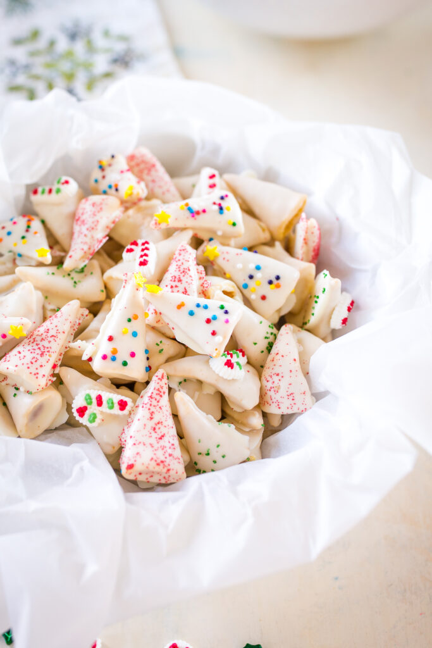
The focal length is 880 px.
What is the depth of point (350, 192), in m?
0.332
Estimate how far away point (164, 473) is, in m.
0.274
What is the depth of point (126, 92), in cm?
35.2
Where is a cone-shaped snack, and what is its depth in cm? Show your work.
Location: (152, 438)
Edges: (151, 481), (160, 369)
Apparent size = sqrt((160 - 151)^2 + (481 - 369)^2) = 112 px
True size ≈ 3.5 cm
Distance from the camera = focal length * true size / apparent size = 880 * 3.5 / 112 = 27.5 cm
